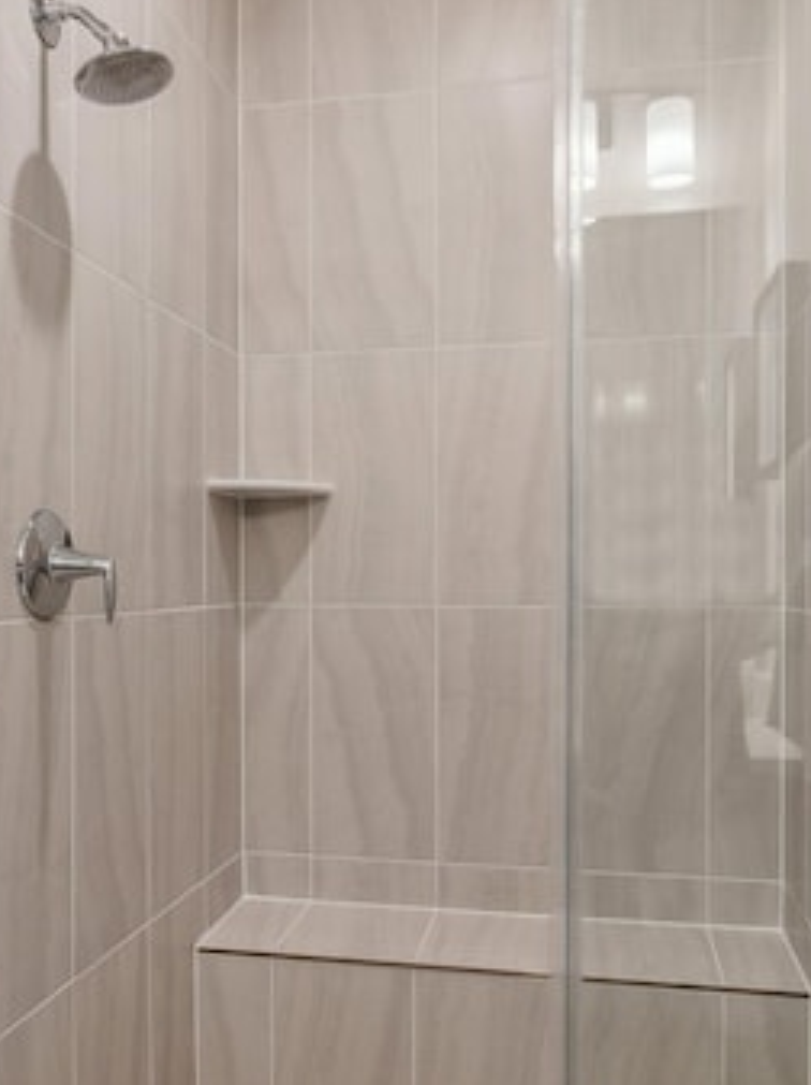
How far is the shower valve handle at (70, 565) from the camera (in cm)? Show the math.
Edges: (46, 508), (46, 623)
Actual size ~ 14.1 cm
Apparent size = 623 - 508 = 115 px
Focal length ~ 1050 px
Distance = focal length * actual size / apparent size = 1050 * 14.1 / 115 = 128.7 cm
